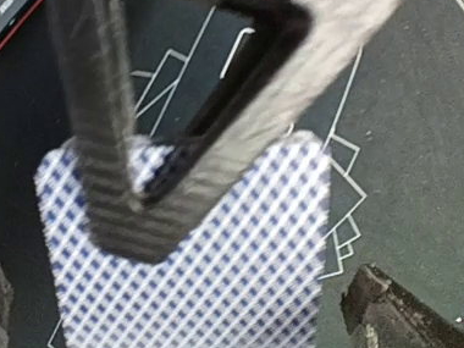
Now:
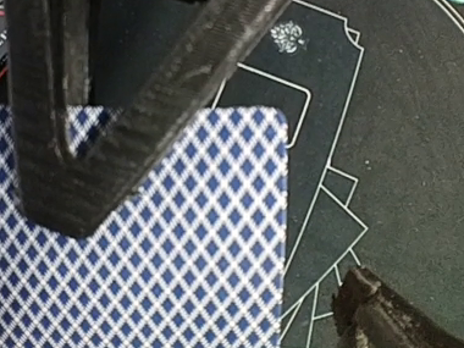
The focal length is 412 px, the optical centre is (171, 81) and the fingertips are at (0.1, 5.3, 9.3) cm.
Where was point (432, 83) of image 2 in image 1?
[434, 61]
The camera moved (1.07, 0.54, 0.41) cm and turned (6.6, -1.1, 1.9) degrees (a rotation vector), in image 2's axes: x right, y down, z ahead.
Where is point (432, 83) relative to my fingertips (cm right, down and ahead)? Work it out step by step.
In image 1: (434, 61)
Lens distortion: too large to triangulate
Depth: about 20.1 cm
Right of the camera: about 14.8 cm
Down from the camera: about 0.1 cm
Offset = (right, down, depth) - fingertips = (14.8, 0.1, 20.1) - (0.1, 5.3, 9.3) = (14.7, -5.2, 10.8) cm
Between the fingers? no
